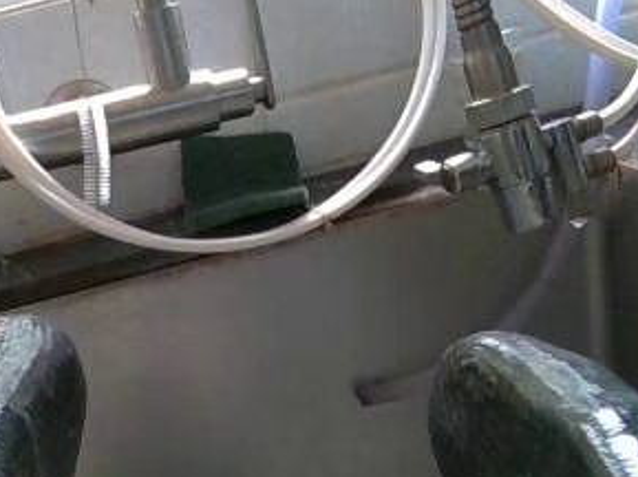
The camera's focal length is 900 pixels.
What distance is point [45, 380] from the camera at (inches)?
3.2 inches
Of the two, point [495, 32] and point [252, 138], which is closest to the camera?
point [495, 32]
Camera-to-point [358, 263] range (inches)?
18.5 inches
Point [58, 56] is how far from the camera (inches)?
17.8 inches
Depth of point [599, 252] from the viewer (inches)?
19.1 inches
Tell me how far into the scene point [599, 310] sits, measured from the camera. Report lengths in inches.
19.5 inches
